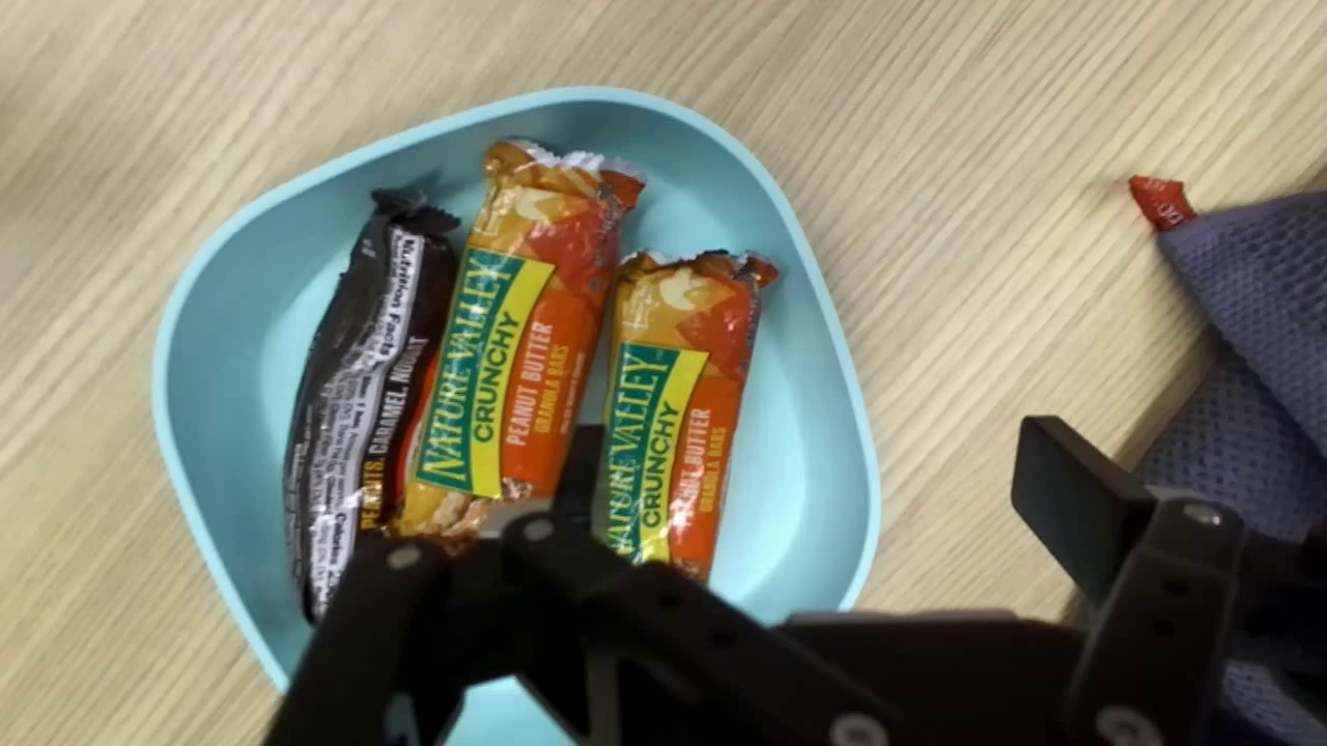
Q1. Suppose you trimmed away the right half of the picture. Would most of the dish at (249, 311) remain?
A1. yes

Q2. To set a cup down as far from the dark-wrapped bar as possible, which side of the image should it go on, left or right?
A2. right

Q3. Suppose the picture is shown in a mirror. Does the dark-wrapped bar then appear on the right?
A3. yes

